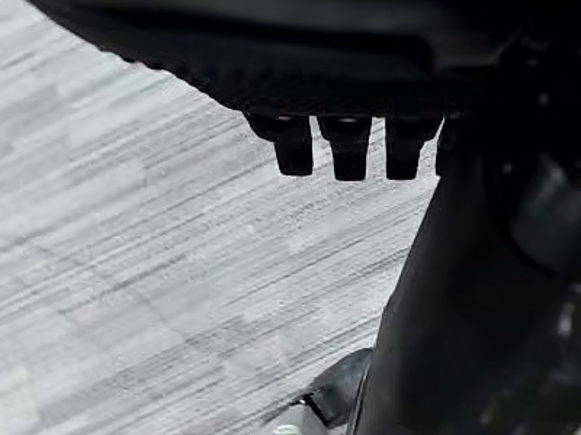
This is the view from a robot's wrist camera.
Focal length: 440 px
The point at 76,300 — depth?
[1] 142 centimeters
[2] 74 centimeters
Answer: 2
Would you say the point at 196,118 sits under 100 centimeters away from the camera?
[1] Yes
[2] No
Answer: 1
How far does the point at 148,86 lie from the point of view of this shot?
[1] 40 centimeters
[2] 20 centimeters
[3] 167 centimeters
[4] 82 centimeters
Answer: 4
